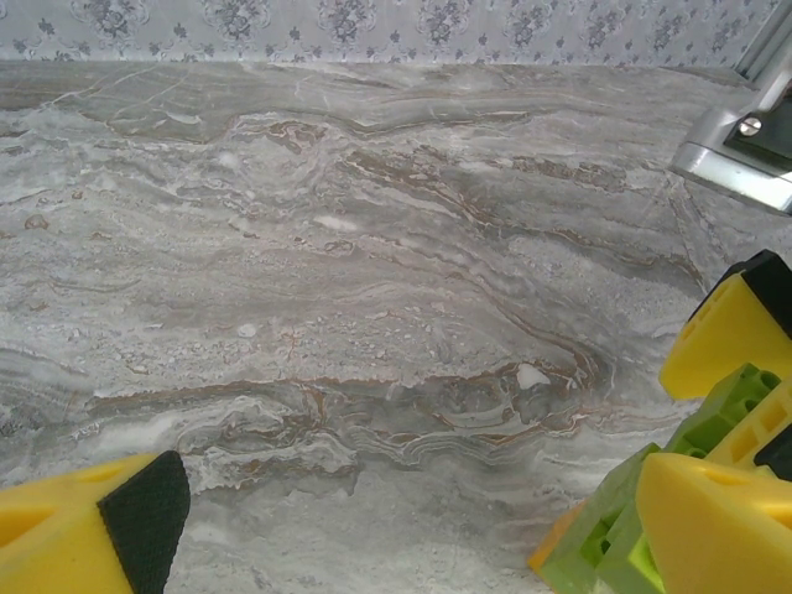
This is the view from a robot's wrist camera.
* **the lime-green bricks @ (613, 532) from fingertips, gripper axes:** Right 65mm, down 60mm, forward 37mm.
